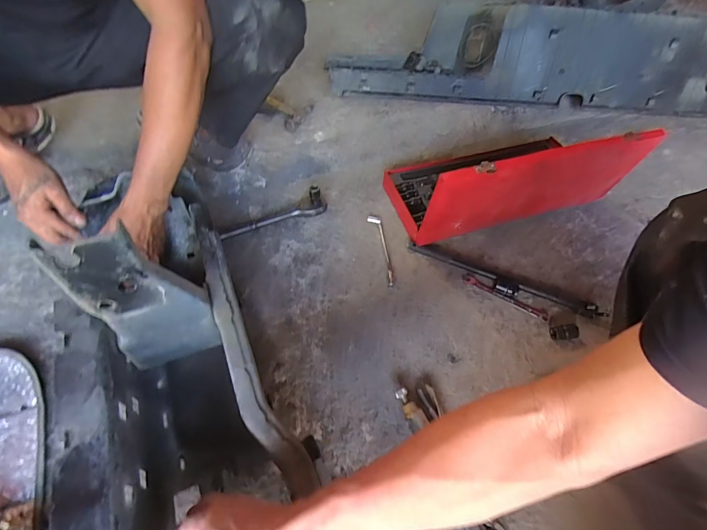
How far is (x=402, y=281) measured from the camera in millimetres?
689

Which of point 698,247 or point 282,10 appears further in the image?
point 282,10

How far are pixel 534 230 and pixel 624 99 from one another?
57.1 centimetres

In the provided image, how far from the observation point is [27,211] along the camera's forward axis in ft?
1.707

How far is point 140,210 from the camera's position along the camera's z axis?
1.752ft

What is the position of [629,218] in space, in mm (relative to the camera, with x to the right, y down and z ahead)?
(608, -101, 809)

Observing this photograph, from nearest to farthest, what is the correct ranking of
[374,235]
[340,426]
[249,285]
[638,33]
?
1. [340,426]
2. [249,285]
3. [374,235]
4. [638,33]

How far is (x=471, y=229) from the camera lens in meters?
0.745

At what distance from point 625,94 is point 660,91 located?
0.098m

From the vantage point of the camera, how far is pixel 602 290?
0.681 m

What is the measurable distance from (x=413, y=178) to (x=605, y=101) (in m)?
0.650

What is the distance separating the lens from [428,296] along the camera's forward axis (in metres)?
0.670

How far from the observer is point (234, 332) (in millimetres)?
475

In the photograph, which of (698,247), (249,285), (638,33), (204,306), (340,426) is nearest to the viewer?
(698,247)

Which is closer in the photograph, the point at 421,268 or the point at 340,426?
the point at 340,426

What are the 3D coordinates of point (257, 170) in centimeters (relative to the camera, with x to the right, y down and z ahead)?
(-20.5, -20.2, 80.1)

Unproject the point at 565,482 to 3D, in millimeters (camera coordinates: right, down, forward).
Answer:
(156, 160, 270)

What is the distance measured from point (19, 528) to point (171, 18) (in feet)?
2.128

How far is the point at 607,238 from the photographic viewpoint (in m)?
0.769

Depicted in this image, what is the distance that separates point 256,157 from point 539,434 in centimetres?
72.4

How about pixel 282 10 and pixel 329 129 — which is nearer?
pixel 282 10

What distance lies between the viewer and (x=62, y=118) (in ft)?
2.788

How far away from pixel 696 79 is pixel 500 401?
1.240 meters
